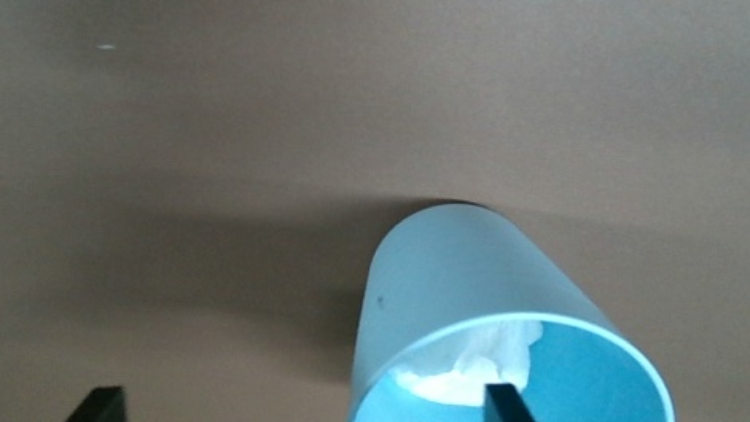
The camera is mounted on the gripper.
How far do I need to slide sideways to line up with the sky-blue cup? Measure in centimeters.
3.7 centimeters right
The sky-blue cup — depth? Measure in centimeters.
roughly 14.9 centimeters
